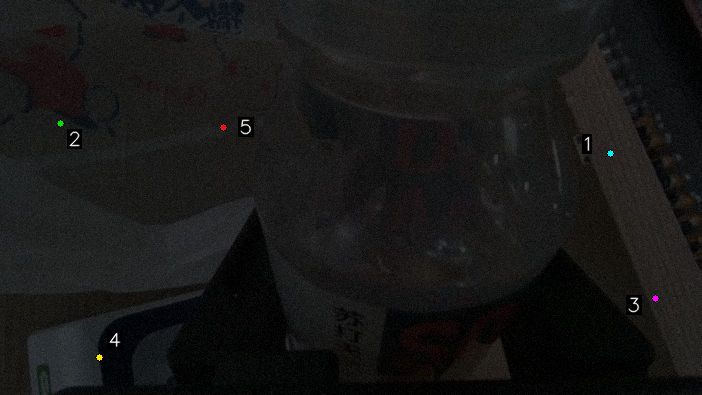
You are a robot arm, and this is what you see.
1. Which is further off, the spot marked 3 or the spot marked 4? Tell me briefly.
It's the spot marked 3.
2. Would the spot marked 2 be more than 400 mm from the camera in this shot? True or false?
false
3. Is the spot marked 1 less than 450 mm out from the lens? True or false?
true
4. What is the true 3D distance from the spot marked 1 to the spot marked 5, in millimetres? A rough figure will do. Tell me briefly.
Estimated: 278 mm.
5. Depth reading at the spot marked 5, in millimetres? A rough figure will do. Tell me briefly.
294 mm or so.
